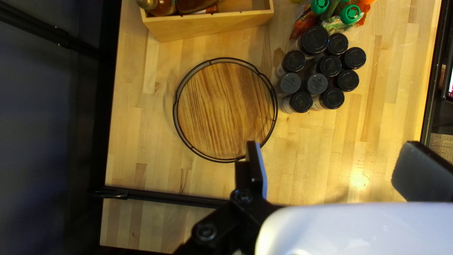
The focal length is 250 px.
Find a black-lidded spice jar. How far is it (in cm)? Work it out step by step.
Position in the image: (291, 65)
Opposite edges: (286, 53), (292, 72)
Size in pixels = √((292 - 286)² + (72 - 53)²) = 20 px
Actual size ≈ 4.0 cm
Depth = focal length · actual size / size in pixels = 250 · 4.0 / 20 = 50.0 cm
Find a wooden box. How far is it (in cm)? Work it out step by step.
Position in the image: (241, 14)
Opposite edges: (146, 26), (273, 11)
Size in pixels = √((273 - 146)² + (26 - 11)²) = 128 px
Actual size ≈ 26.8 cm
Depth = focal length · actual size / size in pixels = 250 · 26.8 / 128 = 52.3 cm
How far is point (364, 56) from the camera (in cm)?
49.6
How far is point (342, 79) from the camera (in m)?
0.499
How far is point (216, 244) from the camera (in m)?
0.092
